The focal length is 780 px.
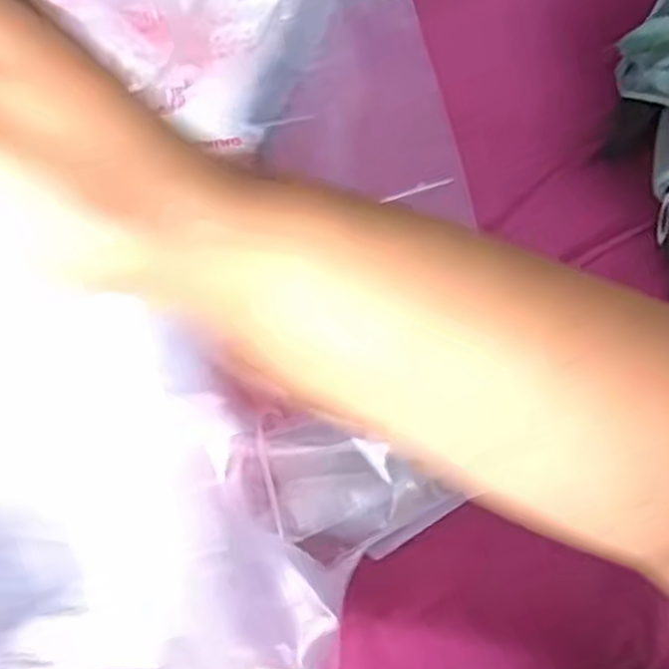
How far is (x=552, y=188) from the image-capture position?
3.450 feet

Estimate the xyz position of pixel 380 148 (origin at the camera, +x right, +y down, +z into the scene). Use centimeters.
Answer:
(5.6, -20.7, 91.3)

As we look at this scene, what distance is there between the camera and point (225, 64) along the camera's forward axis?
3.054 feet

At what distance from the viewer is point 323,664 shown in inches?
22.63

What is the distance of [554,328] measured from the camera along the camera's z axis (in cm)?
23.0

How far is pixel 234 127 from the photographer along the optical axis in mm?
960

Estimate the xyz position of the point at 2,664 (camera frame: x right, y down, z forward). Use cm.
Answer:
(-14.3, 14.5, 34.1)

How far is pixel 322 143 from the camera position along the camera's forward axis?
0.929m

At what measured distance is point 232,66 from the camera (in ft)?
3.079

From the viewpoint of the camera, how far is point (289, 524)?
69.6 centimetres

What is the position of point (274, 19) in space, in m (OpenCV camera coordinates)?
(-0.064, -0.362, 0.969)

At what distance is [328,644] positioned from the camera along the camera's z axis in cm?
57.1
